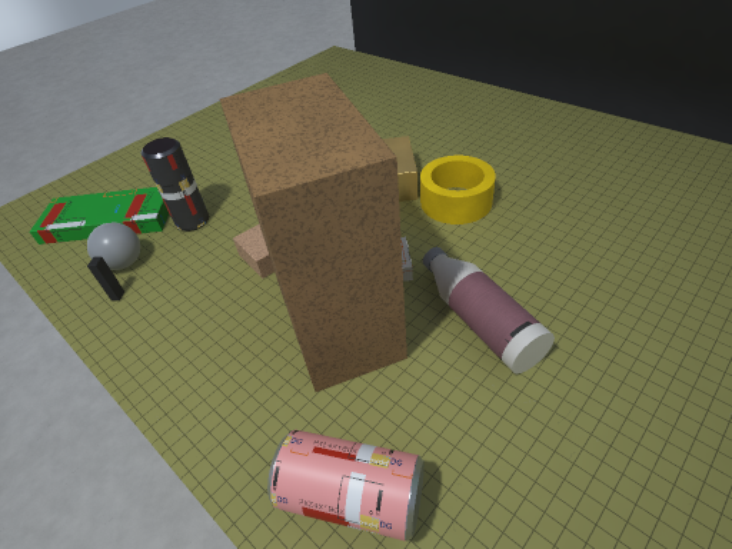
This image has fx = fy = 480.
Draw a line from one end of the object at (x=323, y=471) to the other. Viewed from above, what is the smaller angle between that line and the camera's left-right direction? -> 14 deg
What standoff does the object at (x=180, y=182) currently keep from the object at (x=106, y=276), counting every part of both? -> 12.9 centimetres
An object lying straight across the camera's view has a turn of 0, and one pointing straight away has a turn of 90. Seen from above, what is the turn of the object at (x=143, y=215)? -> 3 deg
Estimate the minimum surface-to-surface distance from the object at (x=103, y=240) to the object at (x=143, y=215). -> 3.3 centimetres
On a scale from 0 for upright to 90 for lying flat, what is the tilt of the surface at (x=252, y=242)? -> 89 deg
